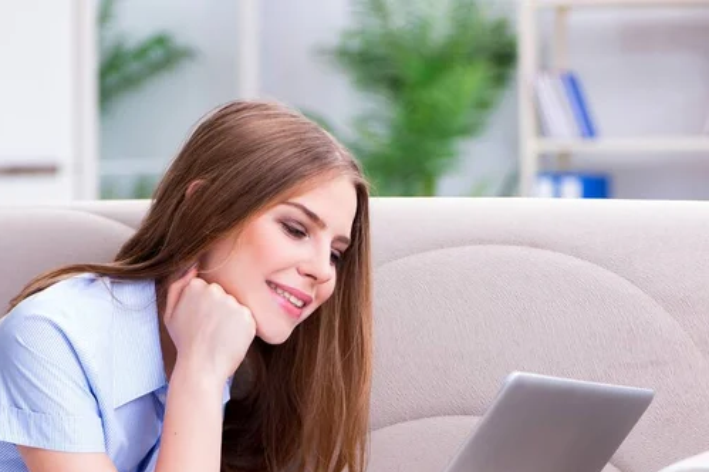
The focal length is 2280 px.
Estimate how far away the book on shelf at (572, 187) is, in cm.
897.3
